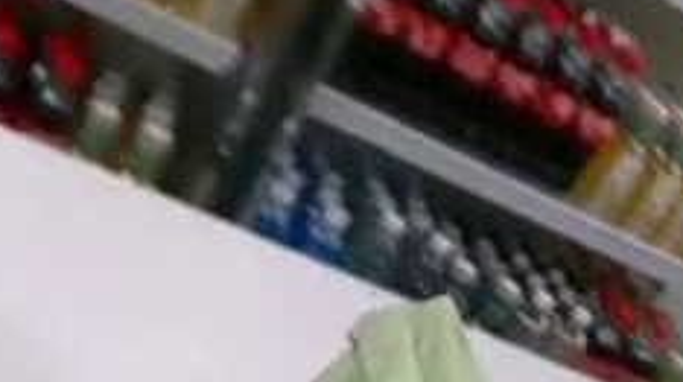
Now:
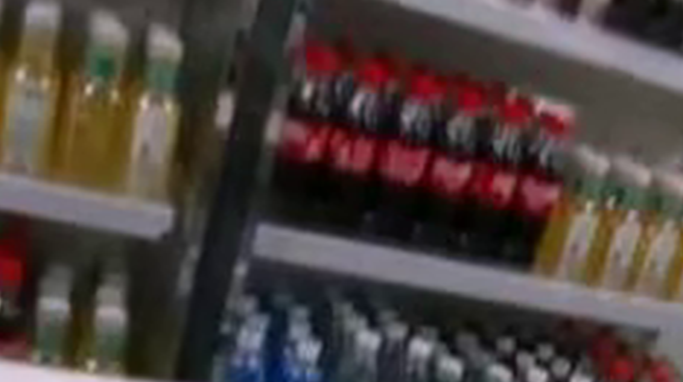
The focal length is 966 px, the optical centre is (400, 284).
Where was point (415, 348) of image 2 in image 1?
[436, 242]
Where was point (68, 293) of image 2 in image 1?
[119, 101]
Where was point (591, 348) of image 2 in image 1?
[599, 285]
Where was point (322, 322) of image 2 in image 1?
[354, 193]
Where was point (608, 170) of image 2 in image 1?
[667, 119]
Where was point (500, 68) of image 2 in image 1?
out of view
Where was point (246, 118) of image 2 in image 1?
out of view
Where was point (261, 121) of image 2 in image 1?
out of view
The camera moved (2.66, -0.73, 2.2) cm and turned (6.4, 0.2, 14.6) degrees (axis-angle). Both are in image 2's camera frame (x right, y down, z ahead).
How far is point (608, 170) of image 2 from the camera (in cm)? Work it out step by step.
Match in image 1: (667, 119)
Lens distortion: small
Without the rotation = (667, 119) rotated by (-6.4, -0.2, -14.6) degrees = (623, 167)
Parallax in x = 623 - 608 = 15 px
Pixels from centre = 623 - 400 = 223 px
Depth = (focal length * move right - pixels from centre * move ahead) / parallax = (966 * 2.66 - 223 * 2.2) / 15 = (2569.56 - 490.6) / 15 = 2078.96 / 15 = 138.6 cm
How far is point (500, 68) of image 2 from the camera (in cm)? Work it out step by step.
Match in image 1: out of view, so can't triangulate
Depth by eye ≈ 162.4 cm
